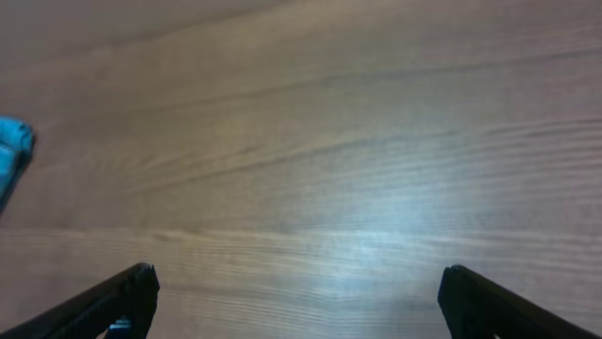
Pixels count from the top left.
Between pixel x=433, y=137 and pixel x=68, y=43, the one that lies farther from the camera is pixel x=68, y=43.
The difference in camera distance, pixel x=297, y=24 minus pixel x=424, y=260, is 13.8 cm.
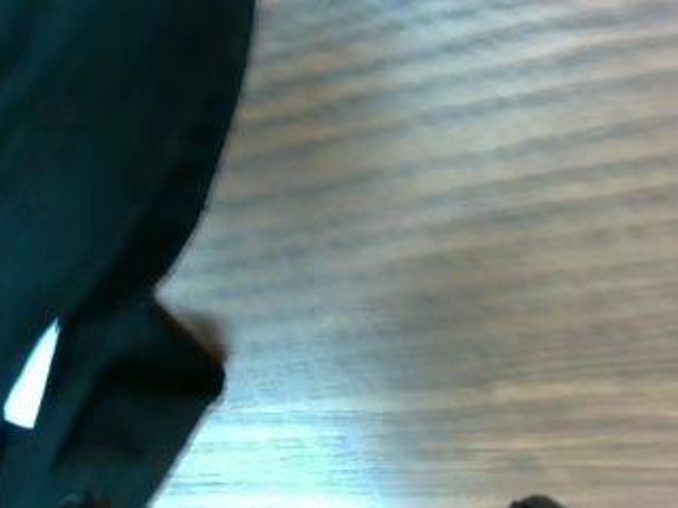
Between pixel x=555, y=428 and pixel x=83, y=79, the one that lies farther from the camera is pixel x=555, y=428.
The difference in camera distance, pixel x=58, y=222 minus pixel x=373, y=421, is -2.8 cm.
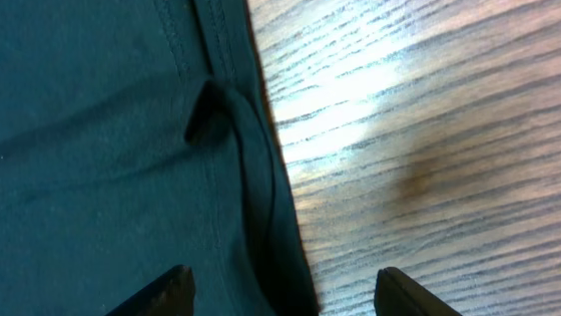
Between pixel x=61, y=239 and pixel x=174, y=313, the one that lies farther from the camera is pixel x=61, y=239.
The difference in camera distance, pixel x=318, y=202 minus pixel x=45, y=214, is -4.7 cm.
